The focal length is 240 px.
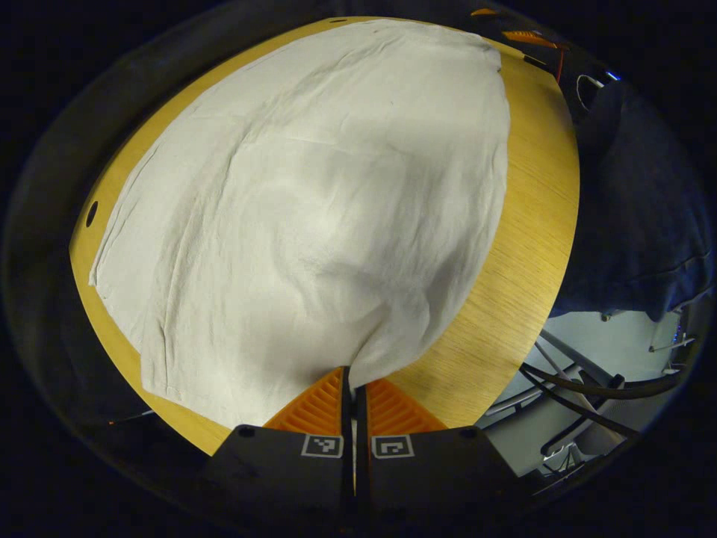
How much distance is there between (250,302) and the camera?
0.142m

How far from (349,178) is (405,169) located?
0.036 metres

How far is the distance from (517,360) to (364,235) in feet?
0.430

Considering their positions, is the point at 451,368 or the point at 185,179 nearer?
the point at 451,368

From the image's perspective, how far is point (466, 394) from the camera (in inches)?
4.64

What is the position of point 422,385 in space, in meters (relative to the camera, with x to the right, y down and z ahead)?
(0.038, 0.078, 0.122)

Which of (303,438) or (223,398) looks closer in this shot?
(303,438)

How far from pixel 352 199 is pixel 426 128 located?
88 mm

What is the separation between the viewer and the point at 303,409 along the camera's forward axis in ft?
0.299

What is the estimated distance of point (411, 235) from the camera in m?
0.132

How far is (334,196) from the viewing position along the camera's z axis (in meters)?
0.142

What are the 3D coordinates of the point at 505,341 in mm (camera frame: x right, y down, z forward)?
(88, 49, 118)

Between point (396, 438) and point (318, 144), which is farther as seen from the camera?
point (318, 144)

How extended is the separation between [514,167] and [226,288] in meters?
0.222

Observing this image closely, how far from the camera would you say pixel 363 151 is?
0.145 meters

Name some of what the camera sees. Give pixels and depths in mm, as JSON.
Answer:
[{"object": "tabletop", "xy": [523, 247], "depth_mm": 122}, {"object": "pale trousers", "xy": [305, 209], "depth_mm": 143}]

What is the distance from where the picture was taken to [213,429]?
0.135 m

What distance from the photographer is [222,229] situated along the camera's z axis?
150mm
